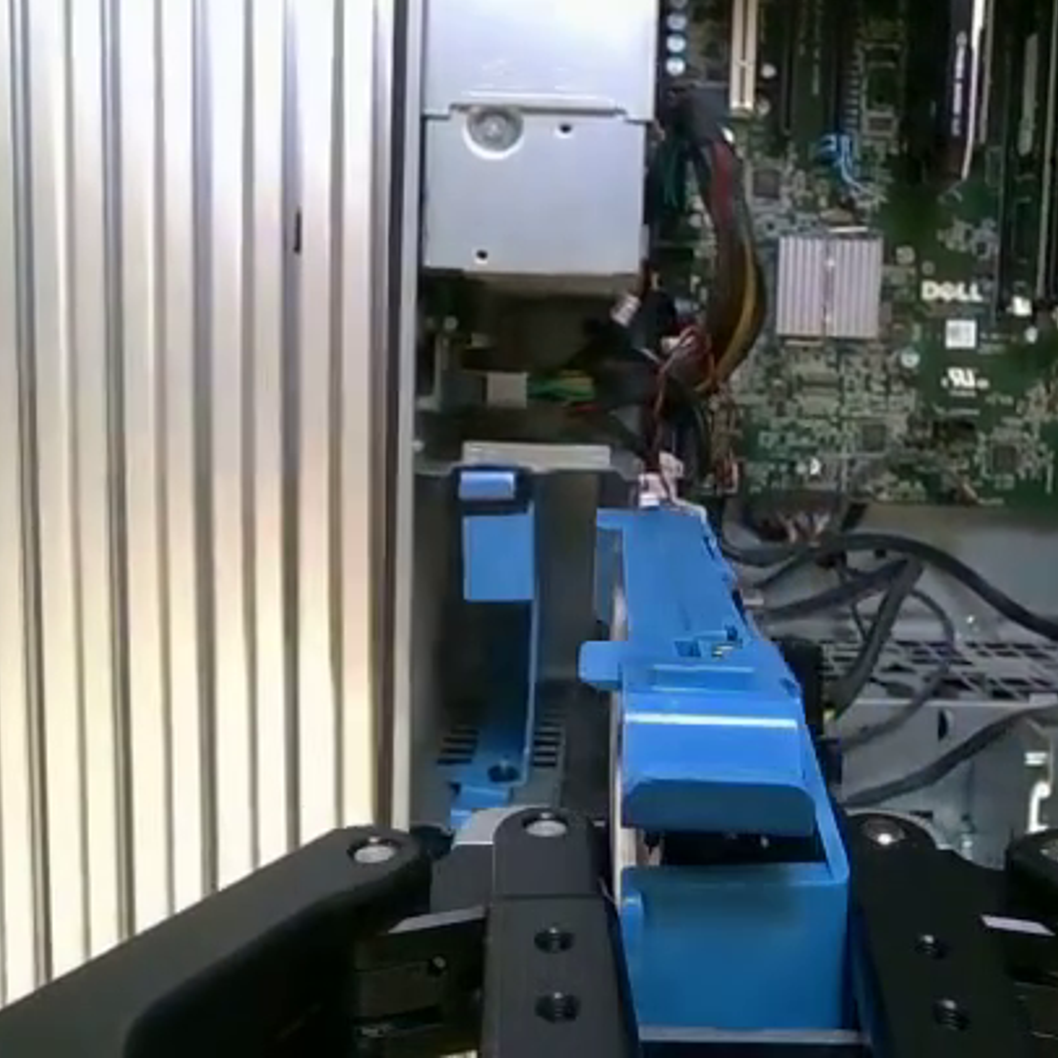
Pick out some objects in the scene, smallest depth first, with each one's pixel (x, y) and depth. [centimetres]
- ribbed aluminum panel: [827, 287]; 44.6 cm
- black cable: [754, 556]; 46.2 cm
- black cable: [853, 590]; 46.6 cm

